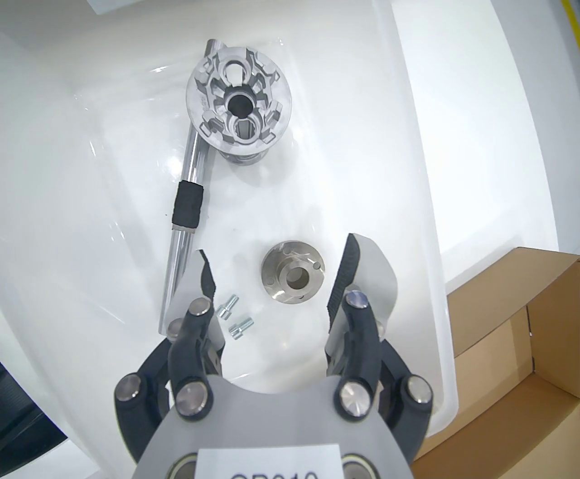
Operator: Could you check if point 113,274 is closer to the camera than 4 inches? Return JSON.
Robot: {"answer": false}
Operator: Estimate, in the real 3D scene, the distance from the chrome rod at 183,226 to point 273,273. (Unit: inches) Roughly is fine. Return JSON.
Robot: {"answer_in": 3}
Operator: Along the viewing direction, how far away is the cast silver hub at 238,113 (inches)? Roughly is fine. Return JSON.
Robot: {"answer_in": 5}
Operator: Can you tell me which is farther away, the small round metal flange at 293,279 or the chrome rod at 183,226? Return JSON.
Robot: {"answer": "small round metal flange"}
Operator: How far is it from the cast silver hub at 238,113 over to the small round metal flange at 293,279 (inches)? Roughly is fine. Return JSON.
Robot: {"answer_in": 5}
